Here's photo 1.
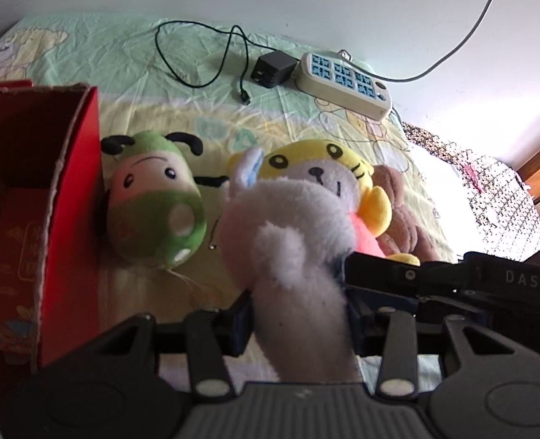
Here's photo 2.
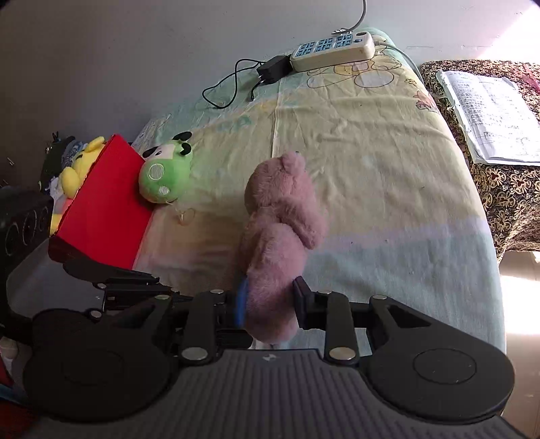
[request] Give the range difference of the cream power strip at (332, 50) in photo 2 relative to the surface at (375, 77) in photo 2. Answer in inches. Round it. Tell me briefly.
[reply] 2 inches behind.
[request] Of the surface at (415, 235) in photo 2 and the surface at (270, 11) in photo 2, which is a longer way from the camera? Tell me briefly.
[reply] Looks like the surface at (270, 11) in photo 2.
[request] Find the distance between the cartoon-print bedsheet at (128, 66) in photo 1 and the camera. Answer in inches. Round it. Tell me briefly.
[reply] Roughly 15 inches from the viewpoint.
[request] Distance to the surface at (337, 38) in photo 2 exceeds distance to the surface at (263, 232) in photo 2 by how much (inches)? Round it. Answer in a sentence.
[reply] The surface at (337, 38) in photo 2 is 9 inches farther back.
